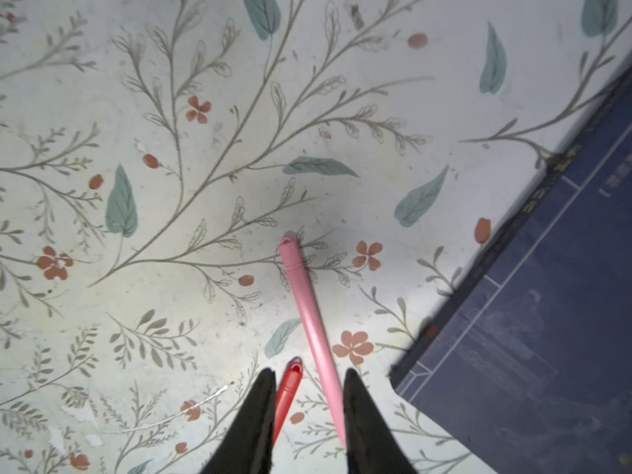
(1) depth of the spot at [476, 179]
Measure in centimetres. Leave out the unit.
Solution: 12.3
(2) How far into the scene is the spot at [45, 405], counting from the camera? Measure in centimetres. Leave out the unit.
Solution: 15.4
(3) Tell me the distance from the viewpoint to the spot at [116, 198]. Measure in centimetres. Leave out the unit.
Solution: 13.1
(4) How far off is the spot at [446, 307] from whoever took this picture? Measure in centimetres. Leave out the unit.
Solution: 13.3
